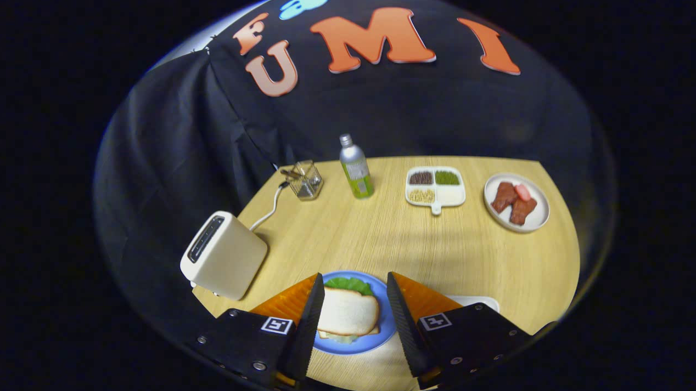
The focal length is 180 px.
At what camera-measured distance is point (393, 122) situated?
60.2 cm

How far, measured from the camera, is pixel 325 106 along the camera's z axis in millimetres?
646

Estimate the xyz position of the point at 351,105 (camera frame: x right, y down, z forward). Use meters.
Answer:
(0.011, -0.393, 0.606)

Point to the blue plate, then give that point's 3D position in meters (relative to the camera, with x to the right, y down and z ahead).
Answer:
(382, 333), at (0.053, 0.250, 0.198)

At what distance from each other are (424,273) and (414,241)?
8.2cm

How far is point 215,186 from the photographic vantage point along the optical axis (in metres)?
0.802

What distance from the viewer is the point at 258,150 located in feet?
3.220

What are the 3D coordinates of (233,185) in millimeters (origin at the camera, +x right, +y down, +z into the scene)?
(-687, -76, 920)

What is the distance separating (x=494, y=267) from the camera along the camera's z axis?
0.746ft

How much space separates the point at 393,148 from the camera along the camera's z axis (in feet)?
2.249

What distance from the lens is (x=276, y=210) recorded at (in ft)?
1.887

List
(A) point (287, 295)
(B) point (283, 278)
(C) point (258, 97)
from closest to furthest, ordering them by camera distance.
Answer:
(A) point (287, 295) < (B) point (283, 278) < (C) point (258, 97)

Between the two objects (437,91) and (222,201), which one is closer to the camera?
(437,91)

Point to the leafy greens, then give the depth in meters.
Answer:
(349, 284), 0.286 meters

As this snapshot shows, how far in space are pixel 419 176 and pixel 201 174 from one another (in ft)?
3.285

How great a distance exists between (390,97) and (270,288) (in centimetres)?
73.9

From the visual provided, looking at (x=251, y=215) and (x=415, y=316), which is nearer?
(x=415, y=316)

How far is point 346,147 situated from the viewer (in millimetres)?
395

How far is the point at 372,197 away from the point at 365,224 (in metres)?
0.104
